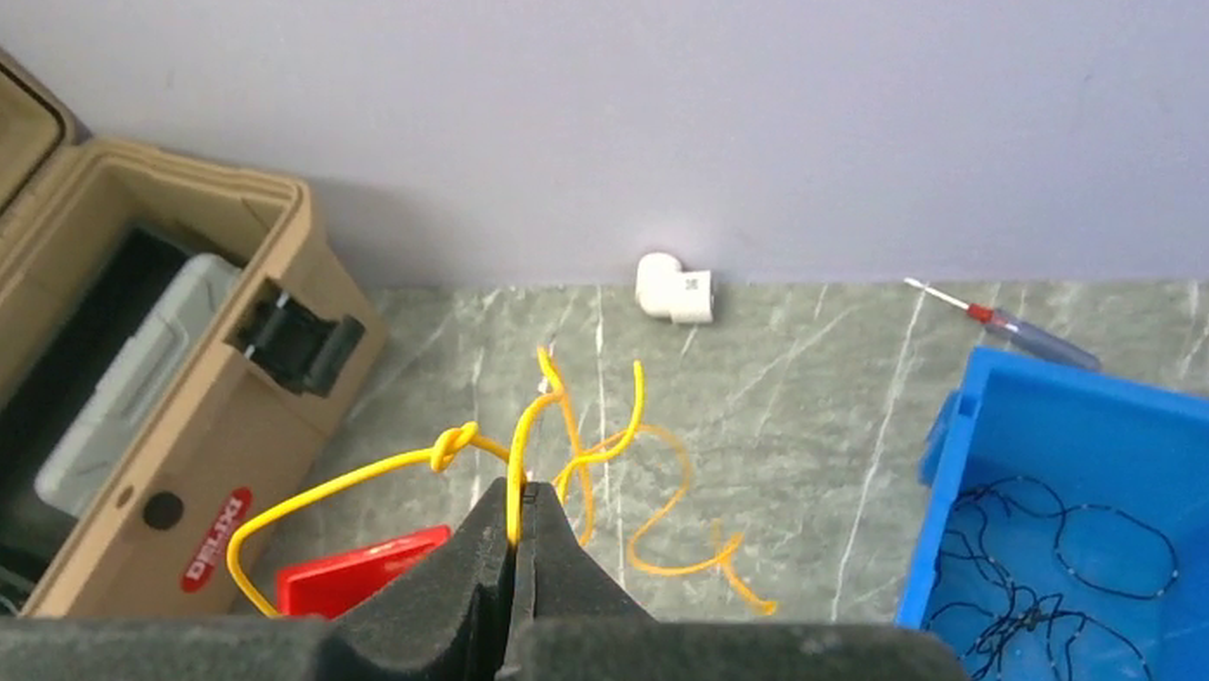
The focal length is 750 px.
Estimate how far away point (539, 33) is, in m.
0.419
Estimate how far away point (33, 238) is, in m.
0.546
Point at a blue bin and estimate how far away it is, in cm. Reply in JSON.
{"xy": [1090, 584], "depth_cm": 42.6}
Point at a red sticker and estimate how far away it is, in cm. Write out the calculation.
Location: (203, 558)
Endpoints: (187, 591), (246, 489)
Apparent span = √((246 - 187)² + (591 - 489)²) = 118 px
Real span ≈ 7.8 cm
Depth = focal length × real span / apparent span = 750 × 7.8 / 118 = 49.6 cm
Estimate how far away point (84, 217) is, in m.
0.569
